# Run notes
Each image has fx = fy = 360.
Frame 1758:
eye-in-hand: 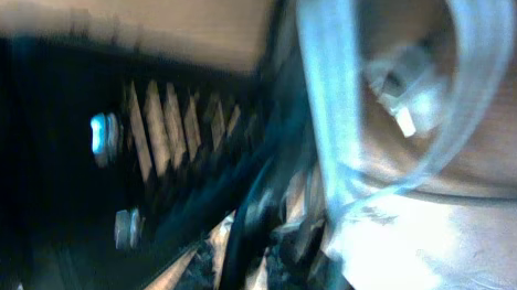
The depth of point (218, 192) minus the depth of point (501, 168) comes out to -8.2 centimetres.
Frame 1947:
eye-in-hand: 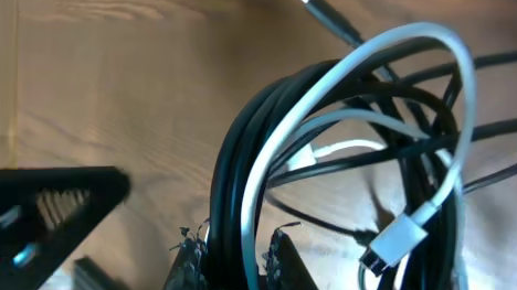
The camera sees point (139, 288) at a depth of 48.7 centimetres.
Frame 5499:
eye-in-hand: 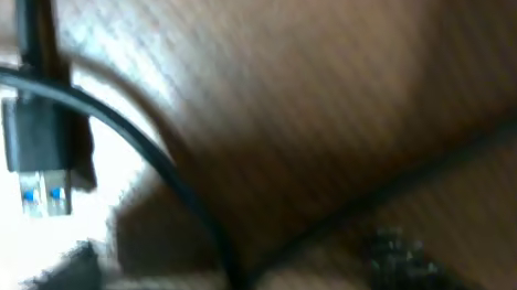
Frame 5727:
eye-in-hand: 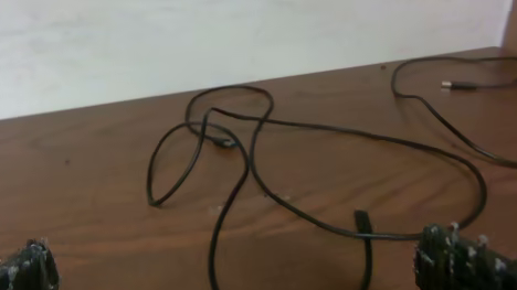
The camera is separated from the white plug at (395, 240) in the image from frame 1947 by 12.8 centimetres.
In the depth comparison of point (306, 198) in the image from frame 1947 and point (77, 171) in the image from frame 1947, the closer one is point (77, 171) in the image from frame 1947.
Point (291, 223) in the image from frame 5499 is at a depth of 9.6 centimetres.
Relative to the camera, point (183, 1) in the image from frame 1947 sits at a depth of 39.3 centimetres.
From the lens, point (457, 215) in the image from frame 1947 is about 12.7 centimetres away.
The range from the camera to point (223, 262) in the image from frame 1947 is 8.2 centimetres.
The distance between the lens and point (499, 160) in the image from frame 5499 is 9.2 centimetres.
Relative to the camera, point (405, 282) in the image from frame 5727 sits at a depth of 9.5 centimetres.
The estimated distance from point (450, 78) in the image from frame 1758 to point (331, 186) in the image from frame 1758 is 8.3 centimetres.
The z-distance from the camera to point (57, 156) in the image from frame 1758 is 6.5 centimetres.
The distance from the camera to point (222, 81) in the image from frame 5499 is 8.4 centimetres.
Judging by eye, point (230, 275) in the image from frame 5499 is 9.8 centimetres from the camera.
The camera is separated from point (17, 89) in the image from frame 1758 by 5.9 centimetres.
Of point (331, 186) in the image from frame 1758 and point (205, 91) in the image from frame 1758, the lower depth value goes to point (205, 91) in the image from frame 1758.
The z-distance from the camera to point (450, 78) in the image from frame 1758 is 18.0 centimetres.
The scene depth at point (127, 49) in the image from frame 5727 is 55.7 centimetres.
